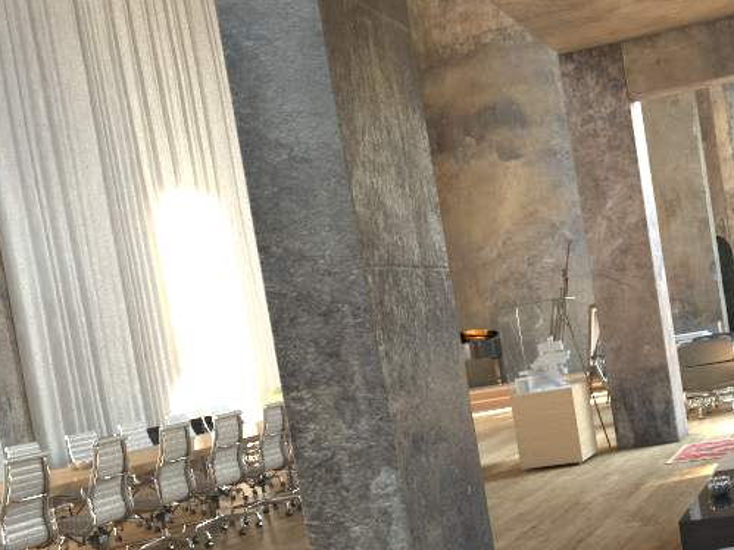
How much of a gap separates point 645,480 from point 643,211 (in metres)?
3.43

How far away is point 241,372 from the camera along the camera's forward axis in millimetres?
22537

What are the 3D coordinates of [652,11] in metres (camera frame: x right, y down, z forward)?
(2.48, -2.27, 11.46)

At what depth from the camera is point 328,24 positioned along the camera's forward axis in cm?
528

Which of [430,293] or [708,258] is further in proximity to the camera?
[708,258]

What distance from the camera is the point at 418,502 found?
17.3 ft

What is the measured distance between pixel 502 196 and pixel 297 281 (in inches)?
856

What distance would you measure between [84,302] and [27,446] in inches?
285

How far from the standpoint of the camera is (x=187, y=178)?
22.1 metres

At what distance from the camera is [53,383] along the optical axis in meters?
17.4

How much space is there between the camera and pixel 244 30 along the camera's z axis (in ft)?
17.5

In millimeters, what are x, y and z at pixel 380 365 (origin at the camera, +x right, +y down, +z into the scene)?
(53, 359, 5147)

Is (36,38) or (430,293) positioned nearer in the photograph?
(430,293)

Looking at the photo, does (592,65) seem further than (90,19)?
No

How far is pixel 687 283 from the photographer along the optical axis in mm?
19024

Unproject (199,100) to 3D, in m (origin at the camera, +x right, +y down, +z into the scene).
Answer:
(-2.83, -2.92, 23.05)

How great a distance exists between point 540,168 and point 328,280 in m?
21.7

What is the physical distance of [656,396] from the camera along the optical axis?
1232 centimetres

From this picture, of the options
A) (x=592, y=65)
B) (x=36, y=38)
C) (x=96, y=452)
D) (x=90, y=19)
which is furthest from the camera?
(x=90, y=19)

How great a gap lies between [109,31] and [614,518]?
14615 mm

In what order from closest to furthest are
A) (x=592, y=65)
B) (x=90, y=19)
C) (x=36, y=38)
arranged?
(x=592, y=65) → (x=36, y=38) → (x=90, y=19)

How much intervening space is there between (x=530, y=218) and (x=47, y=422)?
40.6 feet

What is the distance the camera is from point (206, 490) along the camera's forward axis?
10.6 m
